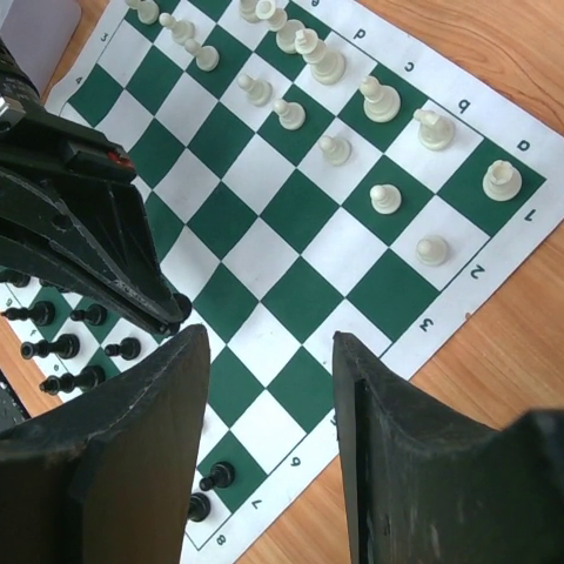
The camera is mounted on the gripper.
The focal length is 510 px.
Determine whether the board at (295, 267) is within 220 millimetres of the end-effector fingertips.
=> yes
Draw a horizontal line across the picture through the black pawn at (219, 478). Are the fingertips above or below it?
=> above
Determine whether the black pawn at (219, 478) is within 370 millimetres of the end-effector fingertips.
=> yes
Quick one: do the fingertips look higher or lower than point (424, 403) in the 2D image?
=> higher
